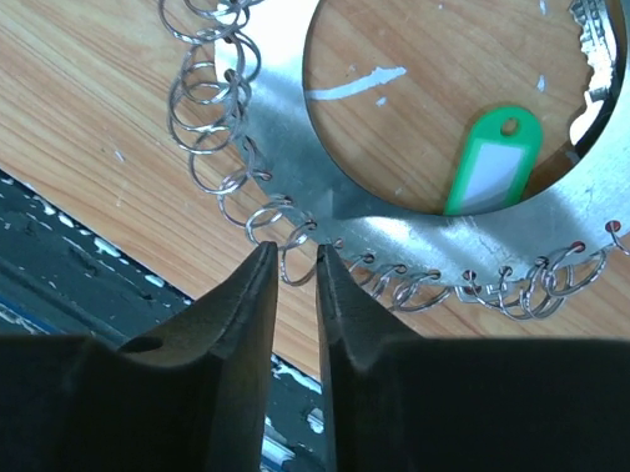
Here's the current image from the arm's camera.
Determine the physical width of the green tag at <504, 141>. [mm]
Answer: 21mm
